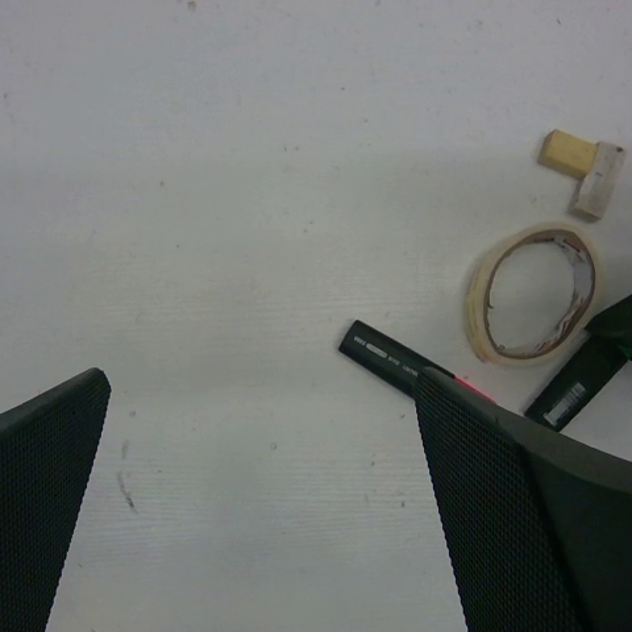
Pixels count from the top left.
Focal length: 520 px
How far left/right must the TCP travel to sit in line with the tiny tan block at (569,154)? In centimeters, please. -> Around 20.5 cm right.
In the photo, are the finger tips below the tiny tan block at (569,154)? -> Yes.
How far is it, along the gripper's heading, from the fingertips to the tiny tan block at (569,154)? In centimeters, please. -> Around 23.4 cm forward.
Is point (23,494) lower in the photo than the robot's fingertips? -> Yes.
